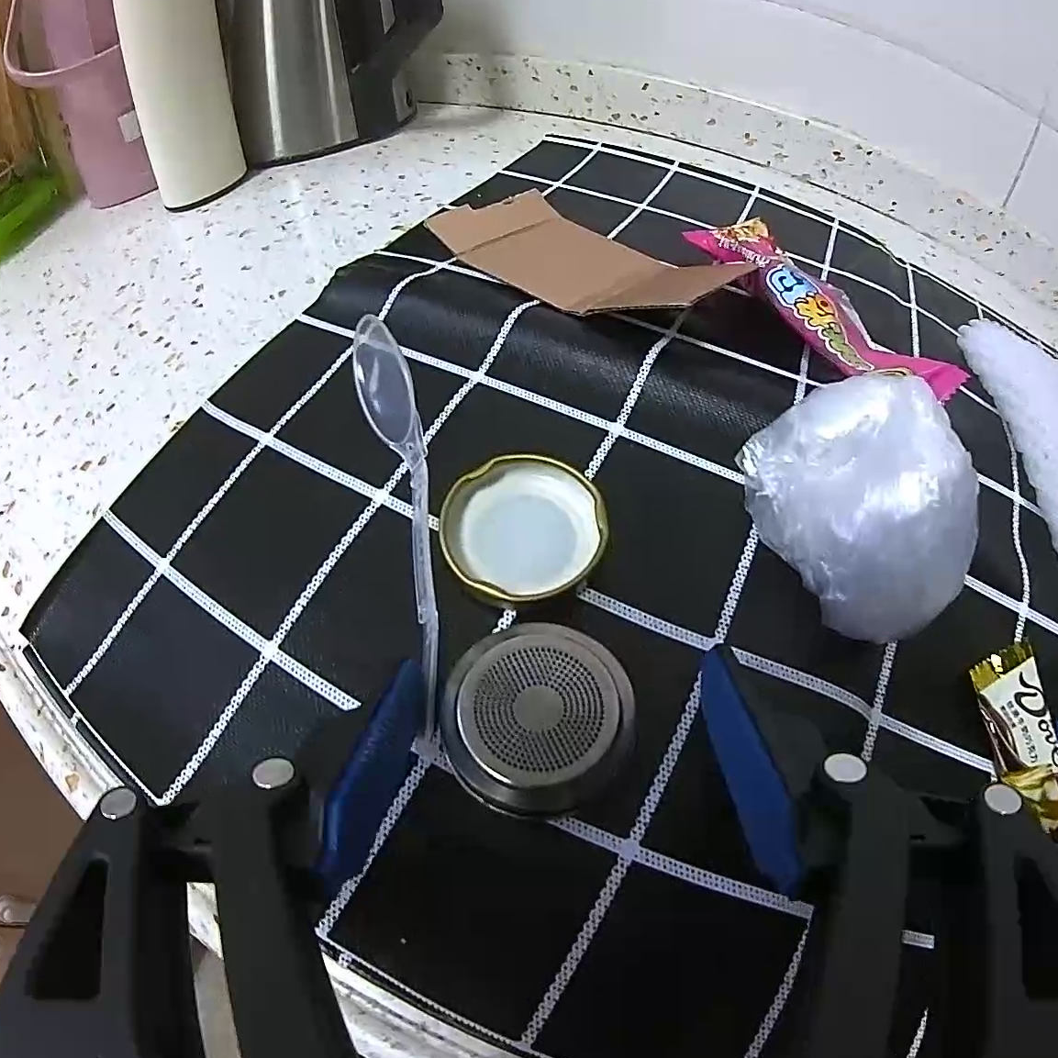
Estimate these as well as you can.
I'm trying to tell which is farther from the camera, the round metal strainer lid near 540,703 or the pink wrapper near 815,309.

It would be the pink wrapper.

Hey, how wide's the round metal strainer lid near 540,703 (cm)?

About 3.9 centimetres.

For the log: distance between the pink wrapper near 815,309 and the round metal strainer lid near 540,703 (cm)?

Close to 16.3 centimetres.

